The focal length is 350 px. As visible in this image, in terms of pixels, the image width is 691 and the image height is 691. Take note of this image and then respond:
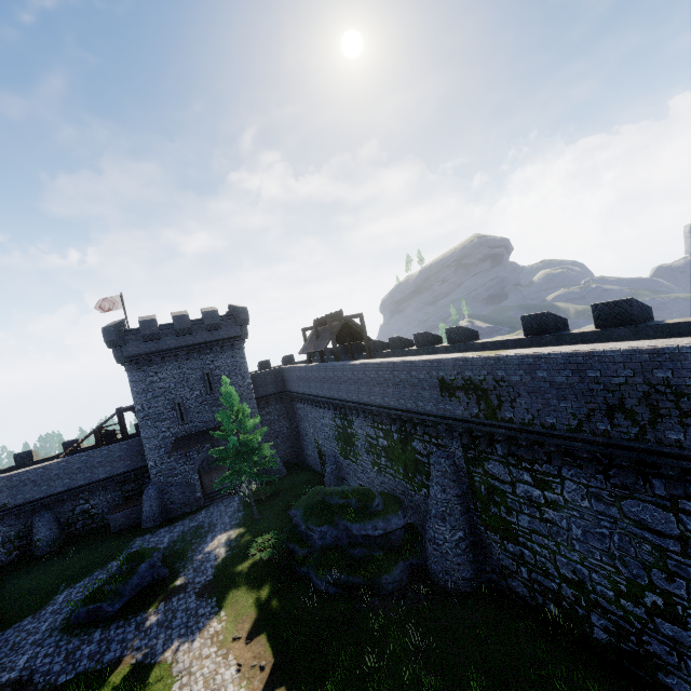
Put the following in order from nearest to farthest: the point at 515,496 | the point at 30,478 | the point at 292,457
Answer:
the point at 515,496 < the point at 30,478 < the point at 292,457

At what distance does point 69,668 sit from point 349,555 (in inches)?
511

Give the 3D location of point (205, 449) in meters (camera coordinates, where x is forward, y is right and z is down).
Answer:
(31.44, -12.72, 9.48)

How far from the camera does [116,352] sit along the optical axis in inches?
1130

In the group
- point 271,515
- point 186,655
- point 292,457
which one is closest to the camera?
point 186,655

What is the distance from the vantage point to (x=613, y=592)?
35.0 feet

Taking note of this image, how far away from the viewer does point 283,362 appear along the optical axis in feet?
139

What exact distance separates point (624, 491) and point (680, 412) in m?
3.20

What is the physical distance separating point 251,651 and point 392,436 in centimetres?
1167

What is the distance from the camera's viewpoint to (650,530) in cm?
943

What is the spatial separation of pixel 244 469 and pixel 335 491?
770 centimetres

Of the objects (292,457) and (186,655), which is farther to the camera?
(292,457)

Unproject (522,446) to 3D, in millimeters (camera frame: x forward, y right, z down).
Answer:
(12562, 6419, 3671)

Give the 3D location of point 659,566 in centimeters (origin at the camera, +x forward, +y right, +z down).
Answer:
(941, 855, 602)

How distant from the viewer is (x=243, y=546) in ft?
72.6

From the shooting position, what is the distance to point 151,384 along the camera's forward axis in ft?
98.2

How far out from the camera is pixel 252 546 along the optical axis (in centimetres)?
2033

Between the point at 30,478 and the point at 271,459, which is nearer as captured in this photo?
the point at 271,459

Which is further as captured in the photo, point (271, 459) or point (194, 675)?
point (271, 459)

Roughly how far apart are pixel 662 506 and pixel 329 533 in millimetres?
14233

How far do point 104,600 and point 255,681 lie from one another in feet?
34.5

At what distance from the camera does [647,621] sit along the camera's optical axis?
32.7 feet

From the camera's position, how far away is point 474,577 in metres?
15.2
